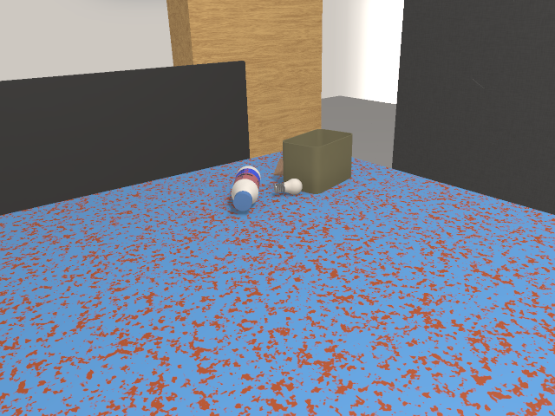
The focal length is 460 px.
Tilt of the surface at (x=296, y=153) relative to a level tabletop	90 deg
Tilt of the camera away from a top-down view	68 deg
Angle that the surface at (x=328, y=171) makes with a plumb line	0 deg
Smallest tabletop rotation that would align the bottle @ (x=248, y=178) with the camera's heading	2 deg
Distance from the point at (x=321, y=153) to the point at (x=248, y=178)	5.3in
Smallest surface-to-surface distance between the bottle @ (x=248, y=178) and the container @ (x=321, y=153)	1.7in
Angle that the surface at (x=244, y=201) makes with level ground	90 deg
